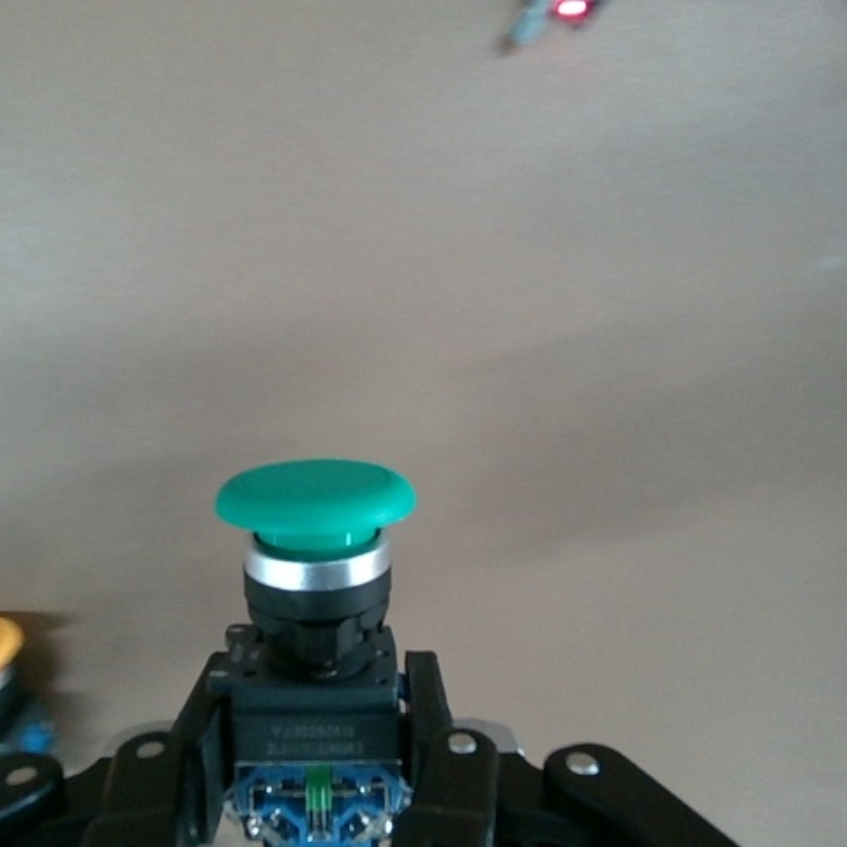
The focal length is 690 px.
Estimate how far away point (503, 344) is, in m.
0.239
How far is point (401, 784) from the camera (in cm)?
13.2
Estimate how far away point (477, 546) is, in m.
0.262
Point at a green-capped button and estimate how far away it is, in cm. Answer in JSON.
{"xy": [316, 507], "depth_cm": 12.5}
